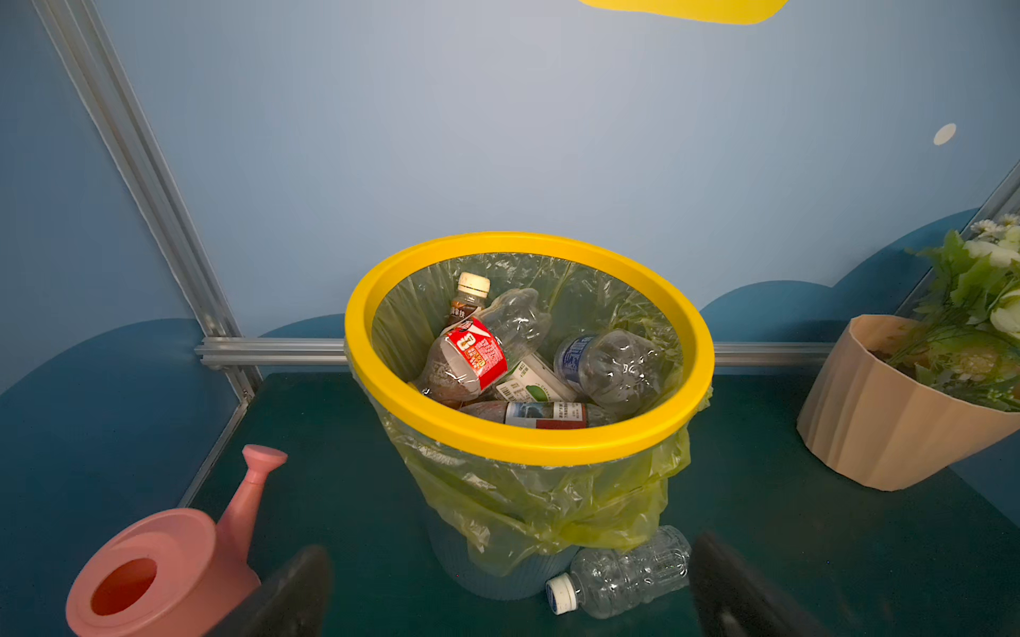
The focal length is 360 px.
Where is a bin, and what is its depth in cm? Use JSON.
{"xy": [536, 494], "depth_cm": 20.1}
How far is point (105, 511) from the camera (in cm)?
38.0
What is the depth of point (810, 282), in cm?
58.9
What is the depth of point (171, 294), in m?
0.476
